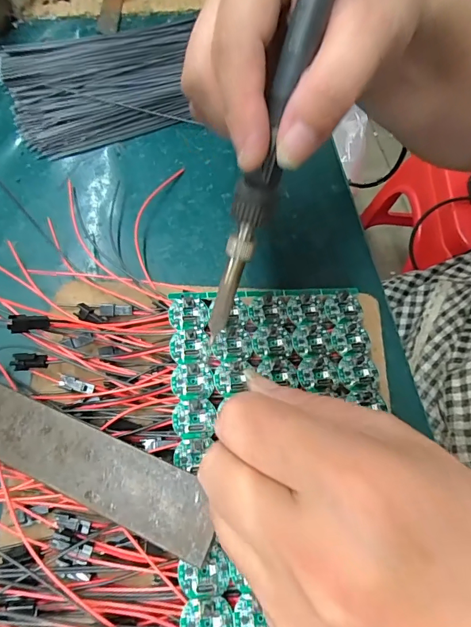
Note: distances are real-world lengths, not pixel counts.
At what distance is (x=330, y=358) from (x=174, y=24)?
0.326 m

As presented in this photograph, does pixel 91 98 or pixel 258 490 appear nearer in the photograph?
pixel 258 490

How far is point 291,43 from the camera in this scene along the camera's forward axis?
152 millimetres

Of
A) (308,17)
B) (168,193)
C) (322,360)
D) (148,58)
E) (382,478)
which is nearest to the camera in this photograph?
(382,478)

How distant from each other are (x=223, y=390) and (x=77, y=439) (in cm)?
7.3

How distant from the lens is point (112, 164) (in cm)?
29.4

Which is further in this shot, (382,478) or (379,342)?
(379,342)

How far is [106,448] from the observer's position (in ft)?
0.586

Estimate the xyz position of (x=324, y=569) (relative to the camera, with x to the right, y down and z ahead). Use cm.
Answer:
(2.1, 6.1, 10.2)

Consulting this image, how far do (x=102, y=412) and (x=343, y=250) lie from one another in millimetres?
176

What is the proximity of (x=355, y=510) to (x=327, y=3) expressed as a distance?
16.4 cm

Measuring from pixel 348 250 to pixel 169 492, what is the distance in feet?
0.599

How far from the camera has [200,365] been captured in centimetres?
21.3

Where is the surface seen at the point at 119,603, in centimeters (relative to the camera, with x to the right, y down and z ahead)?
(-5.0, 12.4, 17.6)

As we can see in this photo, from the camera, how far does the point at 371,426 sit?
151mm

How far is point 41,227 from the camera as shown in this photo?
0.878 ft

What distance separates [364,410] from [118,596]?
5.21 inches

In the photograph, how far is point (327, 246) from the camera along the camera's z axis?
0.269 meters

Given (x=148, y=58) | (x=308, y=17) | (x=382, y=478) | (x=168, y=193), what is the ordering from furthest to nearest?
(x=148, y=58) > (x=168, y=193) > (x=308, y=17) > (x=382, y=478)

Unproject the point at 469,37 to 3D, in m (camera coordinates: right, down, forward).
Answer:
(0.126, -0.150, 0.231)

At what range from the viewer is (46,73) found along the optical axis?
32.2cm

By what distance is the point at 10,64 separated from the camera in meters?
0.323

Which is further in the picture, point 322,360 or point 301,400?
point 322,360
